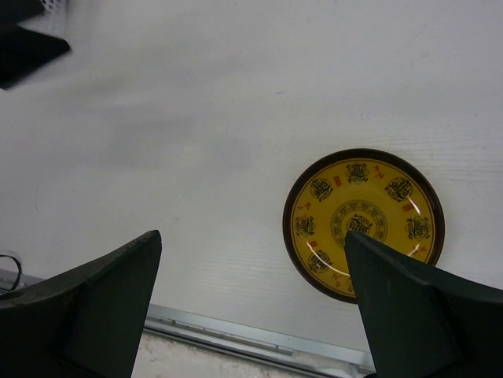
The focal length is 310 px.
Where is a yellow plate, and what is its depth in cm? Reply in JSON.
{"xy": [369, 192], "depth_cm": 30.9}
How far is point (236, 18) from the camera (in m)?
0.390
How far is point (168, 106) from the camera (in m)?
0.424
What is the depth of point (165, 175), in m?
0.418
